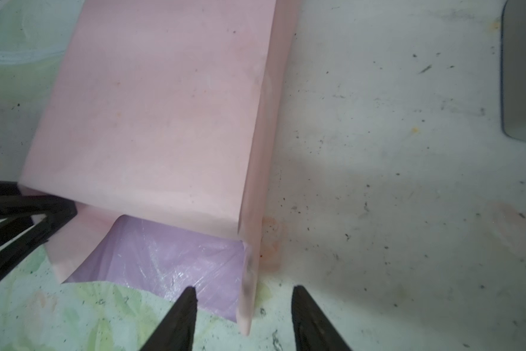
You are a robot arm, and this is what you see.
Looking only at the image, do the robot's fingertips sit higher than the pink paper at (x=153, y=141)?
No.

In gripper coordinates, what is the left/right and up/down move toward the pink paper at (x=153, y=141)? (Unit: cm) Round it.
Left: 5 cm and up: 6 cm.

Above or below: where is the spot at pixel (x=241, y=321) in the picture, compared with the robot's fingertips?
Below.

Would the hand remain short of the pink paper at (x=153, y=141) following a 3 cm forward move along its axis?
Yes.

